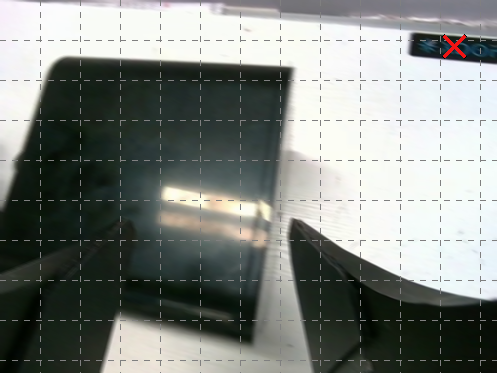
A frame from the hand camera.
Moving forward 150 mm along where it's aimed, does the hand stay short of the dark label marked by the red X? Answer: yes
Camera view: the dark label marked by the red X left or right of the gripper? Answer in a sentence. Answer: It's right for the dark label marked by the red X.
